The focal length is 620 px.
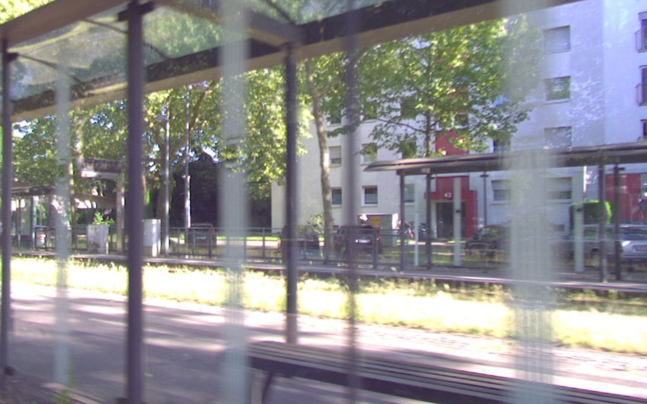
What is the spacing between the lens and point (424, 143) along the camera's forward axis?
4024 centimetres

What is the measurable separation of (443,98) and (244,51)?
65.4 ft

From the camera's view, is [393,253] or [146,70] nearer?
[146,70]

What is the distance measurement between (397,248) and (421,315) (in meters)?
23.1

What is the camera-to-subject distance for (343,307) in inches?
382

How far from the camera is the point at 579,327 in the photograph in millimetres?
8146

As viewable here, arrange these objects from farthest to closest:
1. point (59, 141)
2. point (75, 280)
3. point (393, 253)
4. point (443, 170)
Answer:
point (393, 253) > point (443, 170) > point (75, 280) > point (59, 141)

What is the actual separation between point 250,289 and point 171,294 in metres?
1.65

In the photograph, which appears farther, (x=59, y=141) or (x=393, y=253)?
(x=393, y=253)

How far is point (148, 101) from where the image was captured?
3205 mm

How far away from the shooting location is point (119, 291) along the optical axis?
12086 millimetres

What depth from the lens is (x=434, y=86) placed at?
70.7 ft

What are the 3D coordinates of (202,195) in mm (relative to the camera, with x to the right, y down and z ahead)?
(-581, -32, 2921)

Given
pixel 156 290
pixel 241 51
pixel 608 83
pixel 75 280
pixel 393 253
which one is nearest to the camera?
pixel 241 51

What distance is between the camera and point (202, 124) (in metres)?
36.2

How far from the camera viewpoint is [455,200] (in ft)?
51.0

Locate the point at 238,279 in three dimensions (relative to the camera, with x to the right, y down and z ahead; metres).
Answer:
(-2.05, 1.80, 14.60)

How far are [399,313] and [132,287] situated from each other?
19.6ft

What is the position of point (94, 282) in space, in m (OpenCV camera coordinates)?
(-5.13, 1.77, 13.36)

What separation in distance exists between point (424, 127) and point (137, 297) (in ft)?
102

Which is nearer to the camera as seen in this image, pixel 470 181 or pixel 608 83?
pixel 608 83

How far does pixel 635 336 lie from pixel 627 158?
21.9 feet

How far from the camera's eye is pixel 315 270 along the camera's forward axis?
1461 cm
